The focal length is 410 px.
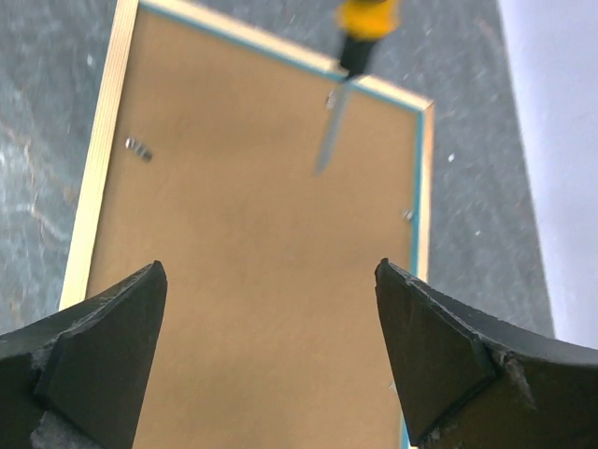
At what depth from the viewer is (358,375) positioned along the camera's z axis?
38.8 centimetres

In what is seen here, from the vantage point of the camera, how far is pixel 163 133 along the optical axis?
31.6cm

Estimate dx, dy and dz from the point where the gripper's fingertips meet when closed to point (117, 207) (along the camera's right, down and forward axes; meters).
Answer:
(-0.125, -0.030, 0.144)

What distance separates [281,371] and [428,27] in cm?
43.7

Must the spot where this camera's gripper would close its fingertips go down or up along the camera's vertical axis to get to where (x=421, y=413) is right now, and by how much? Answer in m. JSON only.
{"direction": "down", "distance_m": 0.031}

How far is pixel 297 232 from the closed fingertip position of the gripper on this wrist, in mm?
220

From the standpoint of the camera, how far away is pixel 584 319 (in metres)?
0.563

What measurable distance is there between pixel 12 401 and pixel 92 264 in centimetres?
24.4

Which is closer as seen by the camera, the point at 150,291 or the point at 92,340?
the point at 92,340

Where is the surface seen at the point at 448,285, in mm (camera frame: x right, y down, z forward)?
(171, 70, 474)

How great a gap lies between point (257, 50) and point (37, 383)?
13.99 inches

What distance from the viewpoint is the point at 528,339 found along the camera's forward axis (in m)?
0.083

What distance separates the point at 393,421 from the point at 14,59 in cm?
45.2

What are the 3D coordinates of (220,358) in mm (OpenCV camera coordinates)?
(-64, 108, 320)

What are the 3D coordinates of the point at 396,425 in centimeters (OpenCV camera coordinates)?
(9.7, 20.0, 40.7)

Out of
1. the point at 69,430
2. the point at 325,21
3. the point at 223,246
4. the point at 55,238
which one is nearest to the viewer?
the point at 69,430

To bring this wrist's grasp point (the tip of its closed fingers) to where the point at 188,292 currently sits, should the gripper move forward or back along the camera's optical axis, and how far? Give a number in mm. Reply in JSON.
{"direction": "forward", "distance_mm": 163}

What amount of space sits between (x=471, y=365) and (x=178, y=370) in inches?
10.61

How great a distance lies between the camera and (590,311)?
21.88 inches

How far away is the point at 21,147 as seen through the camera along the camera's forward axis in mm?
274

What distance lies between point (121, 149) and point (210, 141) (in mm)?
71

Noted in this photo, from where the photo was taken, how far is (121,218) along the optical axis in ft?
0.964

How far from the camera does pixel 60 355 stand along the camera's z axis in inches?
2.86

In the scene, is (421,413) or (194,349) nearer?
(421,413)

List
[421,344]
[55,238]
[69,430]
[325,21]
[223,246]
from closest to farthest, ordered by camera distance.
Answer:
[69,430], [421,344], [55,238], [223,246], [325,21]

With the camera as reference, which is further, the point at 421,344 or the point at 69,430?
the point at 421,344

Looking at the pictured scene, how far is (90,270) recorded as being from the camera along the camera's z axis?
27.9cm
